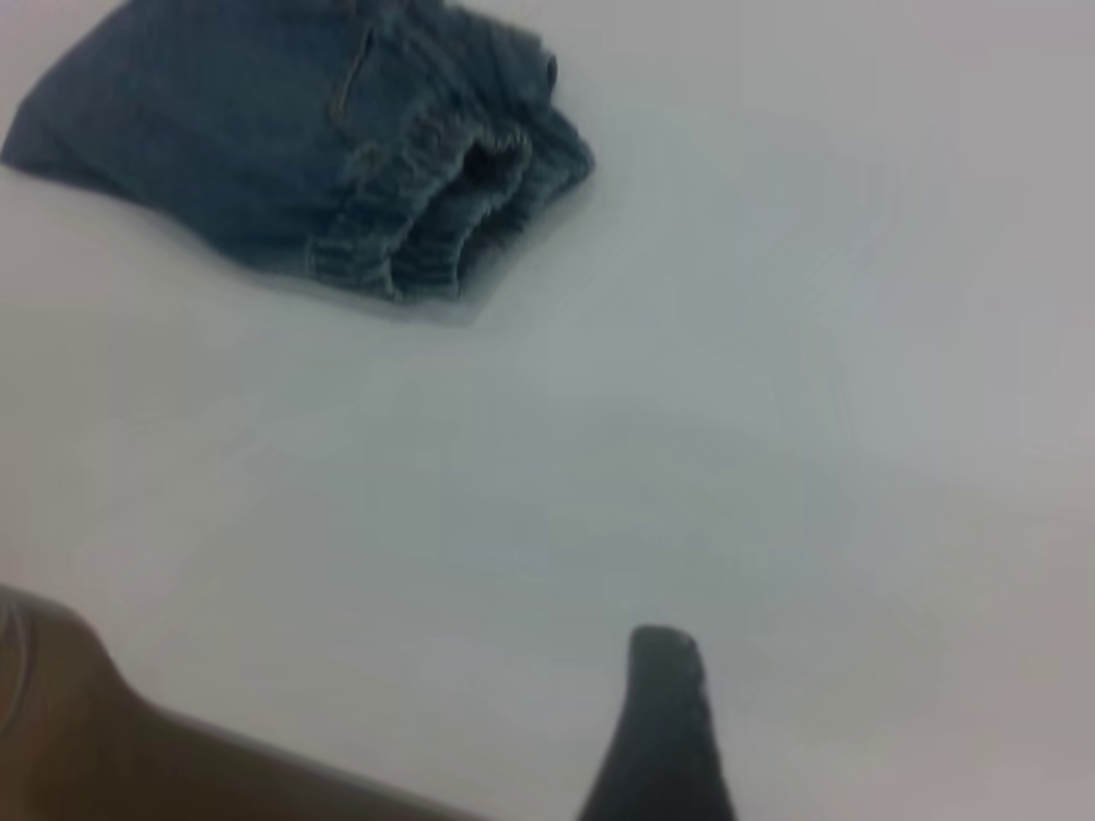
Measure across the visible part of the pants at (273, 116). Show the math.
Physical span: about 28.8 cm
Opposite edges: (54, 65), (570, 187)
Span in pixels = sqrt((570 - 54)^2 + (187 - 65)^2) = 530 px
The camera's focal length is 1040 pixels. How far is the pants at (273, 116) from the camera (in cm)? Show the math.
Depth = focal length * physical span / span in pixels = 1040 * 28.8 / 530 = 56.5 cm
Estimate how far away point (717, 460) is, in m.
0.471
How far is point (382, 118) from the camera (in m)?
0.537
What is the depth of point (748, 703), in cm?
10.3
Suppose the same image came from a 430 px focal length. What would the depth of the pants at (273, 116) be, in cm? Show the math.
Depth = focal length * physical span / span in pixels = 430 * 28.8 / 530 = 23.4 cm
